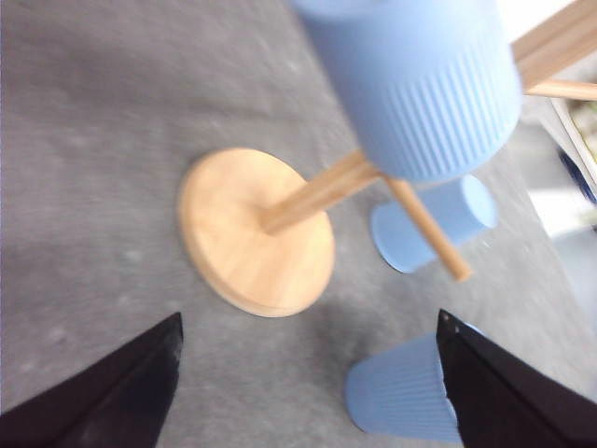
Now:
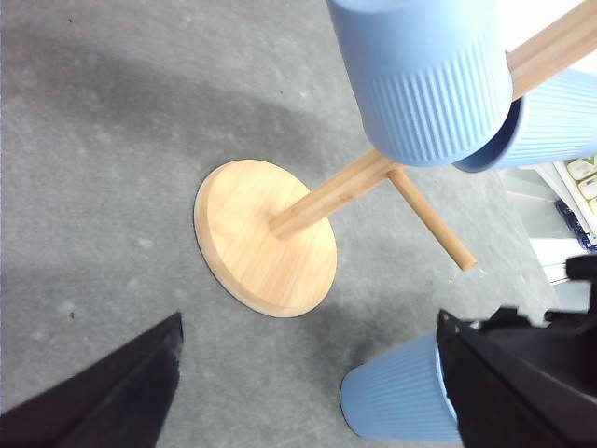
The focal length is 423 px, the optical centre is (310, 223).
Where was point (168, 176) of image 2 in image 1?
[152, 178]
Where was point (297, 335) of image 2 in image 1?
[297, 335]
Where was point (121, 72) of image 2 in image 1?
[92, 63]
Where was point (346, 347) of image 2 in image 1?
[348, 340]
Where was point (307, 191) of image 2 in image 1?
[300, 181]
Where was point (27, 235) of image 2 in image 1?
[4, 262]
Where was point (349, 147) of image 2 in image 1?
[344, 123]
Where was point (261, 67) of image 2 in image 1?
[246, 41]
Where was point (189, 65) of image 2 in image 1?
[167, 47]
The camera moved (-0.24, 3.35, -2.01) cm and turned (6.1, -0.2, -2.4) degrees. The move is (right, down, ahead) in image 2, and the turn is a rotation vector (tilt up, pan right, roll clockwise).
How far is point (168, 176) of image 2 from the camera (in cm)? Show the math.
Match in image 1: (152, 178)
Lens distortion: small
With the camera's turn undone = (152, 178) rotated by (-6.1, 0.2, 2.4) degrees = (156, 217)
Disparity in y = 217 - 176 = 41 px
Pixels from centre = 217 - 223 = -6 px
Depth = (focal length * move down - pixels from centre * move ahead) / disparity = (423 * 3.35 - (-6) * (-2.01)) / 41 = (1417.05 - 12.06) / 41 = 1404.99 / 41 = 34.3 cm
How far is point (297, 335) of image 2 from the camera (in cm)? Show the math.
Match in image 1: (297, 335)
Lens distortion: small
With the camera's turn undone = (297, 335) rotated by (-6.1, 0.2, 2.4) degrees = (292, 384)
Disparity in y = 384 - 335 = 49 px
Pixels from centre = 384 - 223 = 161 px
Depth = (focal length * move down - pixels from centre * move ahead) / disparity = (423 * 3.35 - 161 * (-2.01)) / 49 = (1417.05 - (-323.61)) / 49 = 1740.66 / 49 = 35.5 cm
